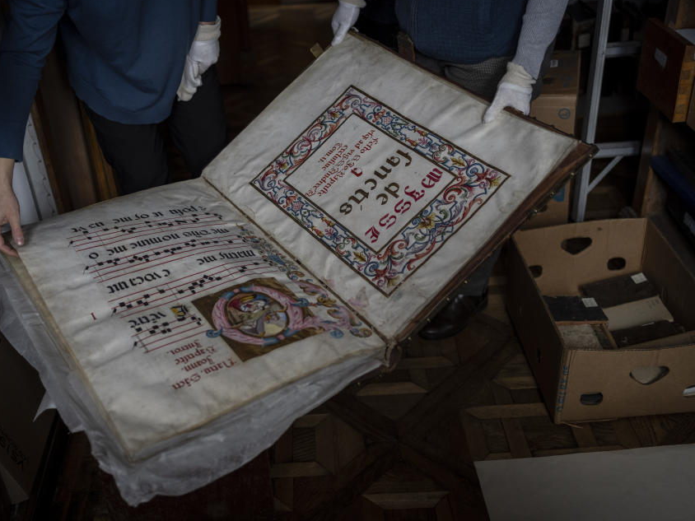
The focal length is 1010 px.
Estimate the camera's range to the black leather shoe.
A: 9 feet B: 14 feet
A
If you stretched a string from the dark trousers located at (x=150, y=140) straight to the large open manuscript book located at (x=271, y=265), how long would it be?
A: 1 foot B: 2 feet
B
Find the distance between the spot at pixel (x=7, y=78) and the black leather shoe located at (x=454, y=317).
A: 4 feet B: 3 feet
A
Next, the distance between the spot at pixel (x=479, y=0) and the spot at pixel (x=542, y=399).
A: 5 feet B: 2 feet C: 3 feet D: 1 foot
C
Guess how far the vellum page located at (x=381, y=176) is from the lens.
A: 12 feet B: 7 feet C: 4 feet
B
